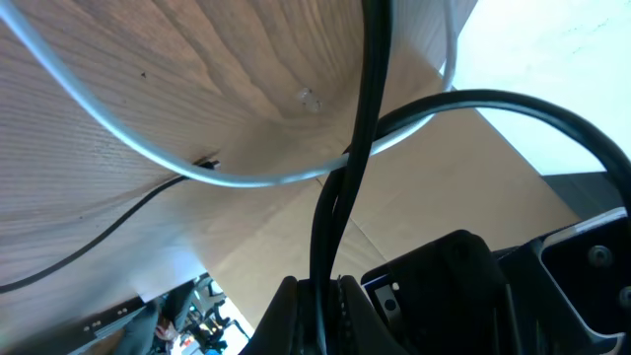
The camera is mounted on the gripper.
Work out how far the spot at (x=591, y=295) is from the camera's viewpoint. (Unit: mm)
134 millimetres
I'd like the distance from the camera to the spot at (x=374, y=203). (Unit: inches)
32.9 inches
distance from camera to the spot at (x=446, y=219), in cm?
81.1 centimetres
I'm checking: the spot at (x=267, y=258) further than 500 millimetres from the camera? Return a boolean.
true
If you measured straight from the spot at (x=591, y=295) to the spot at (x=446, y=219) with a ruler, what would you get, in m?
0.711 metres
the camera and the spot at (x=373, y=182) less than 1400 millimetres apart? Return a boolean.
true
